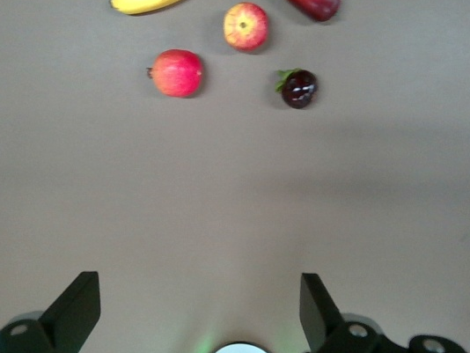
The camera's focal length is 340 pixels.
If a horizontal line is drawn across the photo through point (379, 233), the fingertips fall below it.
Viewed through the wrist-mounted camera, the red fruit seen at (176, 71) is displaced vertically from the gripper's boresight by 17 cm up.
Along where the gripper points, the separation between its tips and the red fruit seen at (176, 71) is 38 cm.
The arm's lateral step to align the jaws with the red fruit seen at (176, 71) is 6 cm to the left.
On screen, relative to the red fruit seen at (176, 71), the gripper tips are lower.
